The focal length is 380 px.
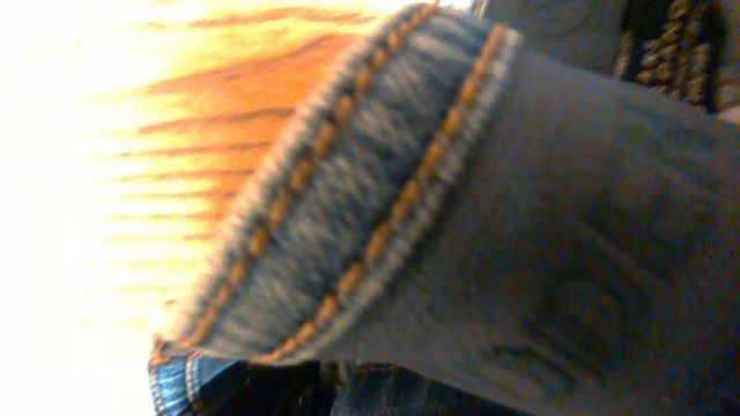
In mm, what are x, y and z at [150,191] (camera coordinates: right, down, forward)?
(-64, -5, 109)

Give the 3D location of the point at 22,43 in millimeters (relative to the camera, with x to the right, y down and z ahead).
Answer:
(-93, -44, 100)

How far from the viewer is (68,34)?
0.098 metres

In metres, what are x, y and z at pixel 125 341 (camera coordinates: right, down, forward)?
(-0.082, 0.044, 0.124)

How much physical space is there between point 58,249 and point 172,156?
0.051 m

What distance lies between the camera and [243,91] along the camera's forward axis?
0.099 m

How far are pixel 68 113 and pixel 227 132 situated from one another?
1.80 inches

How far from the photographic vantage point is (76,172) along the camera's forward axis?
4.28 inches

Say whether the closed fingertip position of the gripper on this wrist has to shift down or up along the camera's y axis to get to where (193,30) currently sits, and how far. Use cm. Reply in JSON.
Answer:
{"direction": "up", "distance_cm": 8.0}

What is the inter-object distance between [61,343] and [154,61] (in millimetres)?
102

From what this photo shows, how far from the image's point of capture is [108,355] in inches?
4.98

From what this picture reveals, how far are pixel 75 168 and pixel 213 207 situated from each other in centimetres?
4.2

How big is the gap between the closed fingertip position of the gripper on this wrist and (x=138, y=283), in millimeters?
77

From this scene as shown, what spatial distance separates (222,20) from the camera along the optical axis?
0.309ft

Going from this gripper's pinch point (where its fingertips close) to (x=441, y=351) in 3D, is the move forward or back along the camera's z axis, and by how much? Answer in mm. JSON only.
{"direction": "back", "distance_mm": 21}

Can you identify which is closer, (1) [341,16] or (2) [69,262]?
(1) [341,16]

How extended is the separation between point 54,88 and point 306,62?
2.80 inches

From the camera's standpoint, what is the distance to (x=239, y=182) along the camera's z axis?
0.106 metres

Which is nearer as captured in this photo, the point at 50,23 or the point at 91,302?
the point at 50,23

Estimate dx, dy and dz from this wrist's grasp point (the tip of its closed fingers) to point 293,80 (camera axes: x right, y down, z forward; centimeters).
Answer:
(-2.0, -6.7, 0.2)

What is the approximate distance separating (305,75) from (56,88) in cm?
7.0

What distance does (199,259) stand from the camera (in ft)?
0.371

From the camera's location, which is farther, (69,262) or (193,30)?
(69,262)

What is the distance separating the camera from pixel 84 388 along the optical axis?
0.431 feet

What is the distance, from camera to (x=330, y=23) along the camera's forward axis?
0.093m
